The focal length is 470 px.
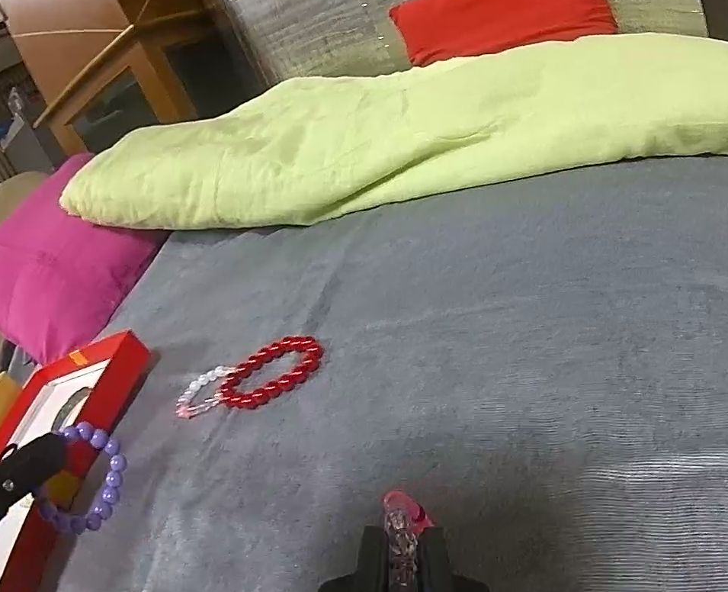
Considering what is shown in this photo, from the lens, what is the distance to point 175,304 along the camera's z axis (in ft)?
1.541

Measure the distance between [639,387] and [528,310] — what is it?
79mm

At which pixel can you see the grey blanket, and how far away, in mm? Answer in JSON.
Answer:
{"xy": [617, 413], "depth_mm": 163}

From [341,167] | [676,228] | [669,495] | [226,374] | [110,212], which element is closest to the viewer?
[669,495]

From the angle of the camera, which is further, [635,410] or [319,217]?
[319,217]

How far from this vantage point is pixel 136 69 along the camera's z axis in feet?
2.837

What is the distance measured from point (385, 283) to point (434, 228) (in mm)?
76

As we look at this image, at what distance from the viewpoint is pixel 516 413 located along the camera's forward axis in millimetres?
185

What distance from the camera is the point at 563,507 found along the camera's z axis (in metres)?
0.141

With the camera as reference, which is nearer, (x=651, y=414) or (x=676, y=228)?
(x=651, y=414)

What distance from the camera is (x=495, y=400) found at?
195mm

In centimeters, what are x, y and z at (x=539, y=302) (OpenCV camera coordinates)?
(9.3, 0.1, 23.9)

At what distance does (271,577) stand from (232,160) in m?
0.436

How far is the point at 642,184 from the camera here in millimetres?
313

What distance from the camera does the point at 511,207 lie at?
34.8cm

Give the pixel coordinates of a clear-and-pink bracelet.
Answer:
(402, 535)

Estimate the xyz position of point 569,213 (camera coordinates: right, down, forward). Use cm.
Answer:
(14.2, -6.4, 30.9)

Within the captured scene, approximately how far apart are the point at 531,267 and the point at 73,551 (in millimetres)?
344

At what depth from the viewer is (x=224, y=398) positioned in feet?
0.932
